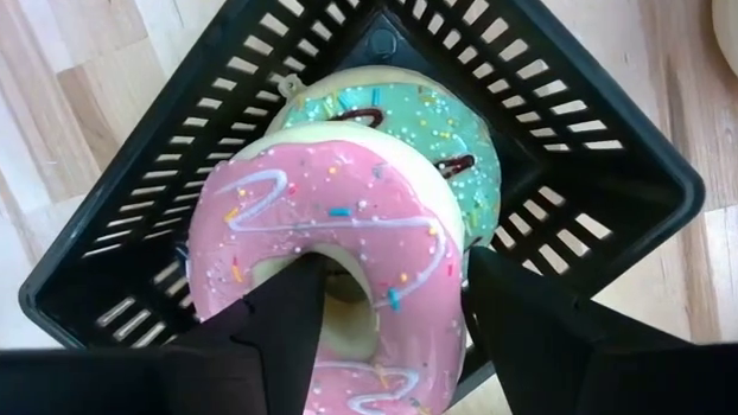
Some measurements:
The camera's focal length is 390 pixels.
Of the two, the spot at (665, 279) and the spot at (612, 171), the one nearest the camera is the spot at (612, 171).
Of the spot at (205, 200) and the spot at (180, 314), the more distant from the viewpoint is the spot at (180, 314).
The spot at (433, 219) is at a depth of 80 millimeters.
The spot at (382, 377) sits 91 millimeters from the camera.
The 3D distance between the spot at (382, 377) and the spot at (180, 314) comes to 82 millimeters.
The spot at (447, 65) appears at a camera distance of 128 millimeters.
